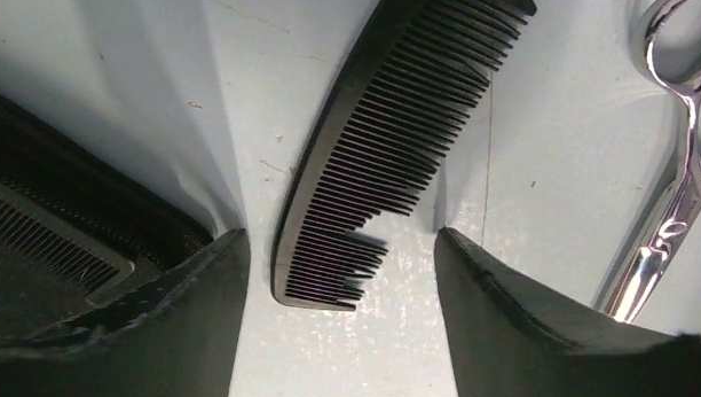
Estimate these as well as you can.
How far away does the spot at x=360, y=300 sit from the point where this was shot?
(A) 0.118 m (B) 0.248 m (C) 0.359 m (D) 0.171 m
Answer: D
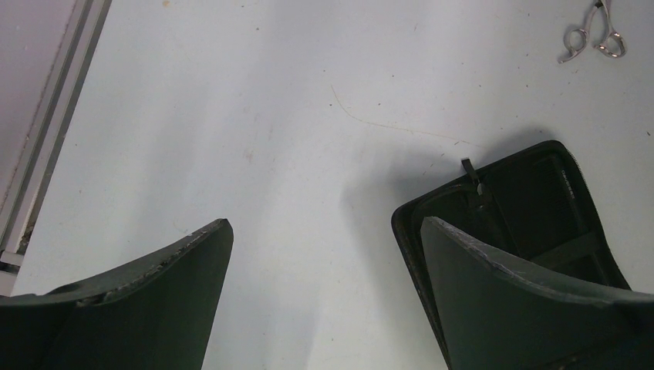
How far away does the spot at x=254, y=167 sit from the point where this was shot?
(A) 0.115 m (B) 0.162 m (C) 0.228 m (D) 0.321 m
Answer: D
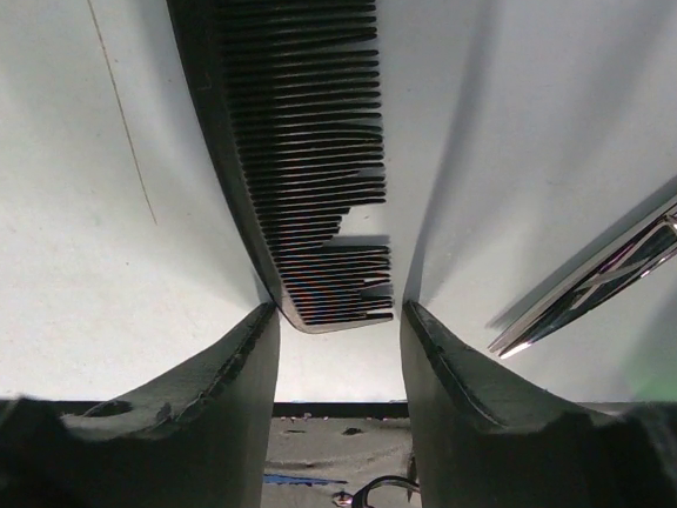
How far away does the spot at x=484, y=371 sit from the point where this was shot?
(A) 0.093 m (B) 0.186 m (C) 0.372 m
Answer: A
